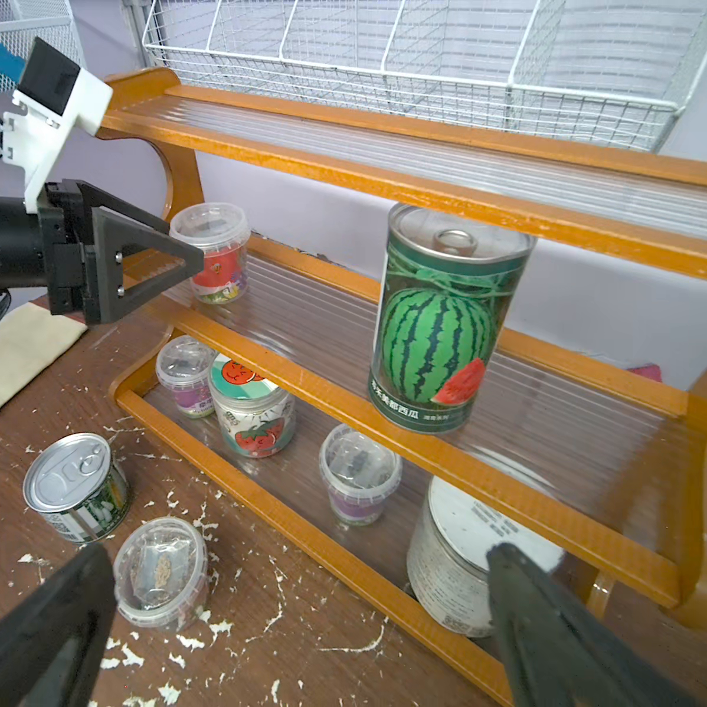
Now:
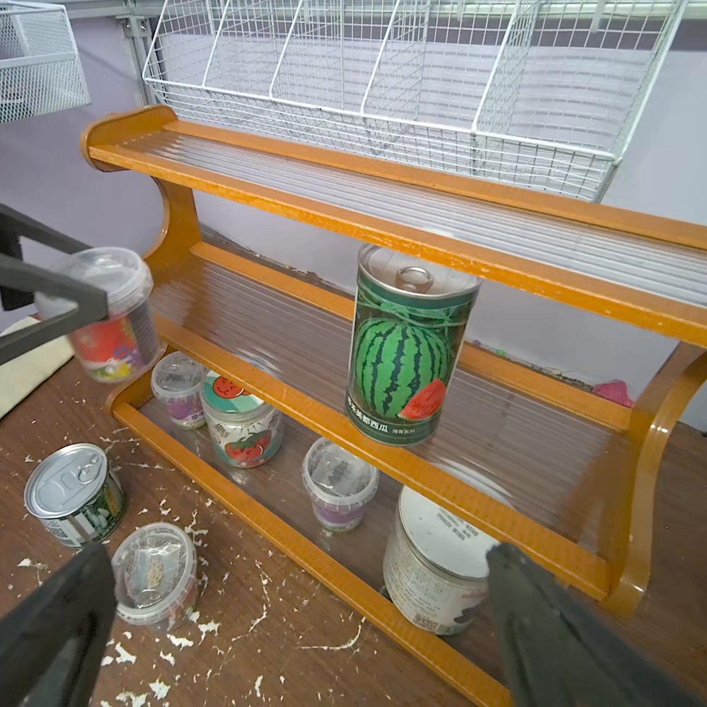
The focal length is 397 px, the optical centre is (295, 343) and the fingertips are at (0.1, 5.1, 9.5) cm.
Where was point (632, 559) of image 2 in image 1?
out of view
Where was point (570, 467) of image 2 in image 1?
[620, 456]
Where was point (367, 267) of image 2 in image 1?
[400, 229]
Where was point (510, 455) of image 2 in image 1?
[552, 444]
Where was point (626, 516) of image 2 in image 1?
[695, 512]
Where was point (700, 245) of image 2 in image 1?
out of view
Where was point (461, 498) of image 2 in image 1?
[503, 492]
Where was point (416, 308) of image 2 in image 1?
[459, 274]
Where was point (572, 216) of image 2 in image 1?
[637, 170]
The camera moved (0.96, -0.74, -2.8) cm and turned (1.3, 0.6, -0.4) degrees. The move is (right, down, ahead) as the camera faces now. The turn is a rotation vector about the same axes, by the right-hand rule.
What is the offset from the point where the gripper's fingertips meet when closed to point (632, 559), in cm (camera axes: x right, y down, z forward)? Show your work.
Same point in image 1: out of view, so can't triangulate
Depth ≈ 21.3 cm
Right of the camera ≈ 18.1 cm
Down from the camera ≈ 10.9 cm
From the fingertips = (right, down, depth) − fingertips = (18.1, 10.9, 21.3) − (0.1, 5.1, 9.5) = (18.0, 5.8, 11.8) cm
Between the fingers? no
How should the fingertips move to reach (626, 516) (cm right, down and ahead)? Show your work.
Same point in image 1: (695, 512)
Lens distortion: small
Without the rotation = (695, 512) rotated by (-1.3, -0.6, 0.4) degrees = (689, 524)
Disparity in x = 689 − 626 = 63 px
Pixels from centre = 689 − 295 = 394 px
Depth = (focal length × move right − pixels from centre × move ahead) ÷ disparity = (397 × 0.96 − 394 × (-2.8)) ÷ 63 = (381.12 − (-1103.2)) ÷ 63 = 1484.32 ÷ 63 = 23.6 cm
Right of the camera ≈ 19.7 cm
Down from the camera ≈ 9.6 cm
From the fingertips = (right, down, depth) − fingertips = (19.7, 9.6, 23.6) − (0.1, 5.1, 9.5) = (19.6, 4.5, 14.1) cm
Between the fingers? no
